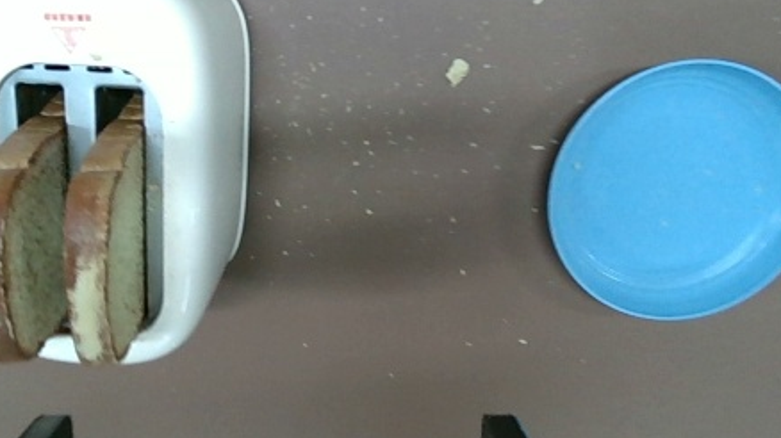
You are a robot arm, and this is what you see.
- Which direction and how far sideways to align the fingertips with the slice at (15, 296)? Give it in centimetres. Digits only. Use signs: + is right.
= -12.8
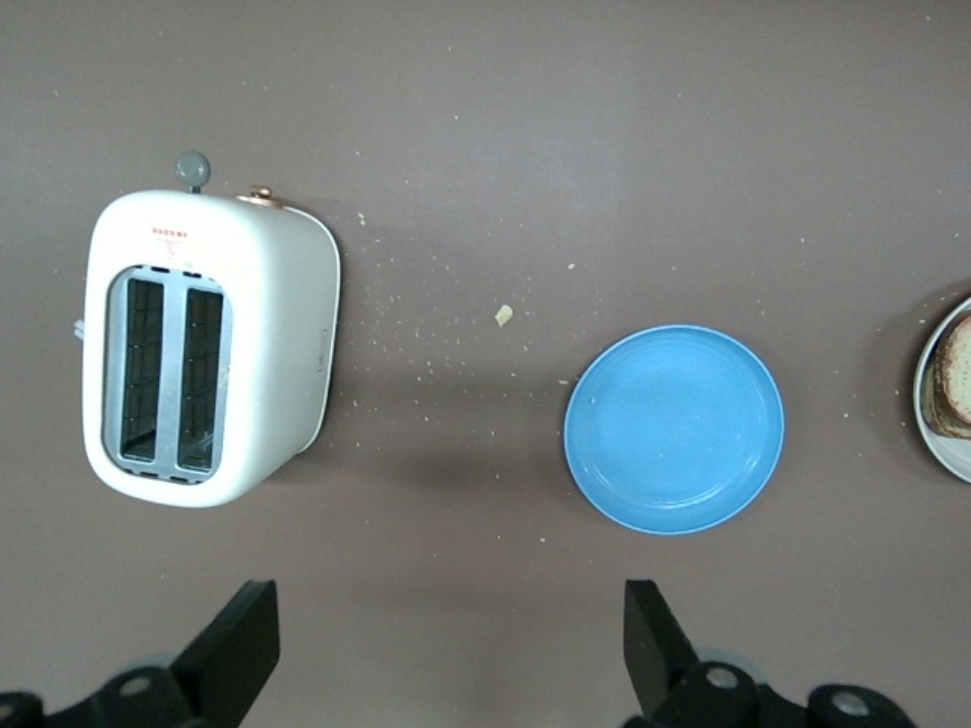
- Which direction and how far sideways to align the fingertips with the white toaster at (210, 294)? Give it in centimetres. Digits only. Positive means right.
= -19.3
